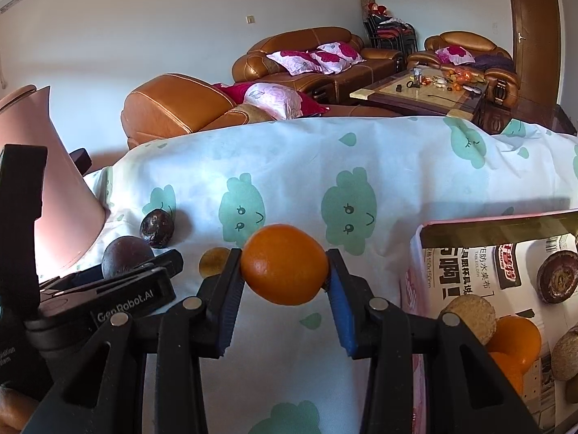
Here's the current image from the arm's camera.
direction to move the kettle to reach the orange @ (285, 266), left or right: right
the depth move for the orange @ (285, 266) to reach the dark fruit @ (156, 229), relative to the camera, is farther
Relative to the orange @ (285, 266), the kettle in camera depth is farther.
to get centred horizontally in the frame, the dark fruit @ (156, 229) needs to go right.
